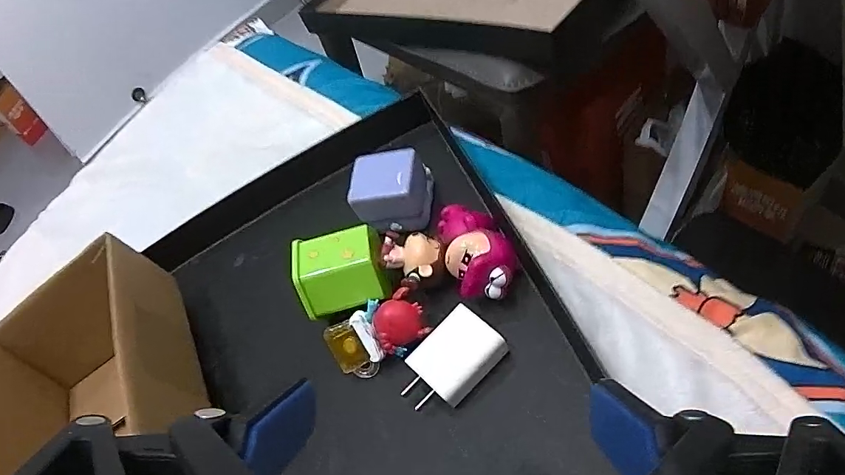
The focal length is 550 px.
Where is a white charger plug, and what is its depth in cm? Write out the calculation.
Position in the image: (458, 354)
Endpoints: (424, 339), (474, 388)
Apparent size = √((474 - 424)² + (388 - 339)²) = 70 px
True size ≈ 3.6 cm
Distance = focal length × true size / apparent size = 550 × 3.6 / 70 = 28.3 cm
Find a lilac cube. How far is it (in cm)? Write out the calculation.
Position in the image: (382, 187)
Endpoints: (349, 187), (433, 190)
Apparent size = √((433 - 349)² + (190 - 187)²) = 84 px
True size ≈ 5.2 cm
Distance = focal length × true size / apparent size = 550 × 5.2 / 84 = 34.0 cm
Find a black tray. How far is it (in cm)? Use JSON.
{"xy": [495, 467], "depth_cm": 26.1}
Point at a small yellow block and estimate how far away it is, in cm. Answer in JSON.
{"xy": [350, 349], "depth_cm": 29.6}
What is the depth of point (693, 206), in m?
0.615
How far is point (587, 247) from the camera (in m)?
0.306
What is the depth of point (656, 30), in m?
0.630
